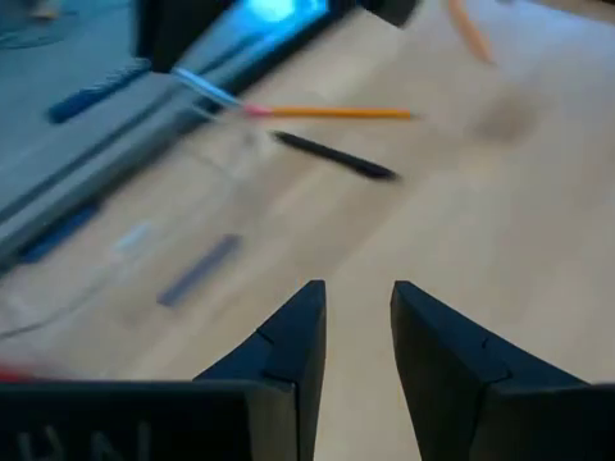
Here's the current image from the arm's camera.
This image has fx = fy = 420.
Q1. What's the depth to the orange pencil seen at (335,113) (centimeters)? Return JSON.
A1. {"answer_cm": 46.0}

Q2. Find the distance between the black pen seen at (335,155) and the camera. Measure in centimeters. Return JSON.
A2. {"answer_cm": 41.9}

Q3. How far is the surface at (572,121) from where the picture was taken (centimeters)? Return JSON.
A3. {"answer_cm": 41.2}

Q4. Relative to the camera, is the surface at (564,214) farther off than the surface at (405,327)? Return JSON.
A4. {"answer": true}

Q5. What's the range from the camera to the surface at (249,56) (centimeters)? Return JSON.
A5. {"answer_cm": 51.8}

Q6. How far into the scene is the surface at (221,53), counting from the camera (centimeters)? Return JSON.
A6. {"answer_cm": 53.3}

